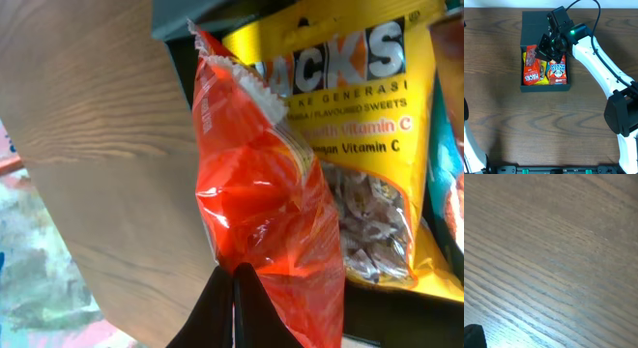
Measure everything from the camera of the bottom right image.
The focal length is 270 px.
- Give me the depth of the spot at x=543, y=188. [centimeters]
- 32.9 centimeters from the camera.
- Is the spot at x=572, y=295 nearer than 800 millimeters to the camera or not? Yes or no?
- Yes
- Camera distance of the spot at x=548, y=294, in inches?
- Somewhere near 12.8 inches.
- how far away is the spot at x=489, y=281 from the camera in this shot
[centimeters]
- Its depth is about 33.7 centimeters.
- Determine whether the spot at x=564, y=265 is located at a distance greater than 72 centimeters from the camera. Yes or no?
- No
